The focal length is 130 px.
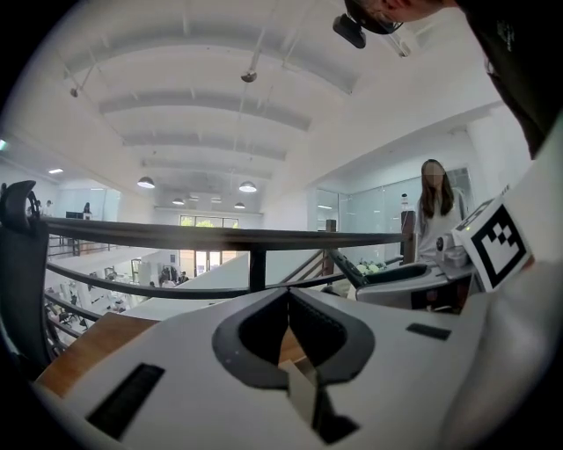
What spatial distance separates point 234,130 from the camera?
3.035 metres

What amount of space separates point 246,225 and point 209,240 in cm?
587.4

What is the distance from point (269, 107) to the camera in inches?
96.33

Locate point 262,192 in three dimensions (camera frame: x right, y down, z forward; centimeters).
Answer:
(-99.7, -150.7, 619.3)

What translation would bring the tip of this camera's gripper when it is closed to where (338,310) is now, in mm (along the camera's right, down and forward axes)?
(23, -4, -45)

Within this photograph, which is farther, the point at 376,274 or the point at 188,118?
the point at 188,118

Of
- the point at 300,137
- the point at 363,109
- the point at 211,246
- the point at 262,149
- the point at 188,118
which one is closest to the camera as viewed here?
the point at 211,246

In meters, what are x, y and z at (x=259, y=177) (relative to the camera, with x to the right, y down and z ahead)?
(-0.947, -1.839, 5.145)

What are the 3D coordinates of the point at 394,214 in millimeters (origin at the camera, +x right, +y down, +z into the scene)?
(2853, -246, 2839)

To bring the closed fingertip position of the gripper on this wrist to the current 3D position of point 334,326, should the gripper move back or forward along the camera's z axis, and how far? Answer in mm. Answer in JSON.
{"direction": "back", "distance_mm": 52}

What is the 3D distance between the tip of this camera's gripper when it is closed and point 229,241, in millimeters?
361

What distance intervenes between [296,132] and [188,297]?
3987 millimetres

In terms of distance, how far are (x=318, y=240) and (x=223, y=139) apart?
13.774ft

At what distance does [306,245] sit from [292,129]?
363.7 cm

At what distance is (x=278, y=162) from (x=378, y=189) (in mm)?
3378

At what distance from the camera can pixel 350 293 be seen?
0.459 meters

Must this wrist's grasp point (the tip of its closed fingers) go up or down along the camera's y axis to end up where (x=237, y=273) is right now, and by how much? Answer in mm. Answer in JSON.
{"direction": "down", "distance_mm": 653}

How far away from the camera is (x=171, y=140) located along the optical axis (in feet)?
9.228

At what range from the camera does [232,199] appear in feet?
19.209

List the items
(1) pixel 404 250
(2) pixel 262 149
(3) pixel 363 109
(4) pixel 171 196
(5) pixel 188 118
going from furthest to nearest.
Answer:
(4) pixel 171 196 > (2) pixel 262 149 > (5) pixel 188 118 > (3) pixel 363 109 > (1) pixel 404 250

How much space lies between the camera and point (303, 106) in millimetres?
2414

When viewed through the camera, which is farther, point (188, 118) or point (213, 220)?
point (213, 220)

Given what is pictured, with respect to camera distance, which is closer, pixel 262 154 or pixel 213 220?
pixel 262 154

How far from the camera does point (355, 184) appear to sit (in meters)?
3.720

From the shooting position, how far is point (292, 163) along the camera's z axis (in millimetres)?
3895

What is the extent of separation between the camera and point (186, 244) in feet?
1.202

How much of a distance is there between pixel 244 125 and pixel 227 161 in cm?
172.6
